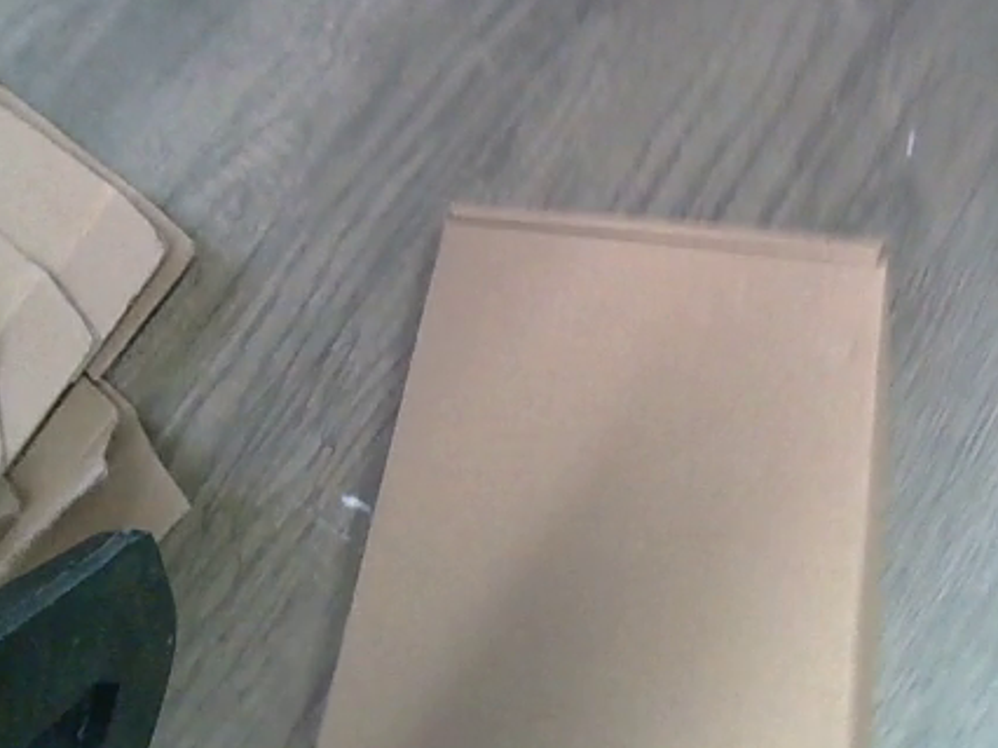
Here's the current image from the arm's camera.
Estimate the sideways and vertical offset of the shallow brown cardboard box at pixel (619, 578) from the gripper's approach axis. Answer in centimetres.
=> The gripper should go 0.8 cm right and 10.5 cm down.
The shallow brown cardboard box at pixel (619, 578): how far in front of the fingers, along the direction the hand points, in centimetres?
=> 10.7 cm more.
